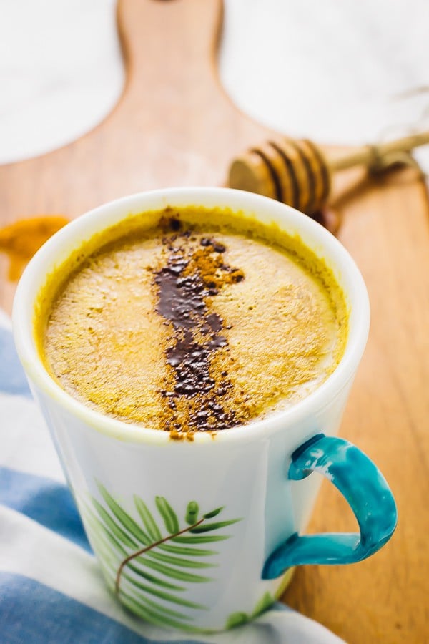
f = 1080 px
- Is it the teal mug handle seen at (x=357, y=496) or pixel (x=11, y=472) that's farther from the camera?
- Between the teal mug handle seen at (x=357, y=496) and pixel (x=11, y=472), the one lying at greater depth is pixel (x=11, y=472).
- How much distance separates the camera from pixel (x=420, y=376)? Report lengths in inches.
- The z-distance from the camera to pixel (x=420, y=376) is 15.6 in.
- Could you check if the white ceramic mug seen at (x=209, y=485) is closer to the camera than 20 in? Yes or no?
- Yes
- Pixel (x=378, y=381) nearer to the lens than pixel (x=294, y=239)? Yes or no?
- No
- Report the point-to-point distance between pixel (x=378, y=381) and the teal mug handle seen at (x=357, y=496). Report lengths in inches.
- The teal mug handle seen at (x=357, y=496) lies at a distance from pixel (x=378, y=381) of about 5.3 in.
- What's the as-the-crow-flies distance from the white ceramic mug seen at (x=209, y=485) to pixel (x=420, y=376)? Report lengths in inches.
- Pixel (x=420, y=376) lies at a distance from the white ceramic mug seen at (x=209, y=485) of about 5.8 in.
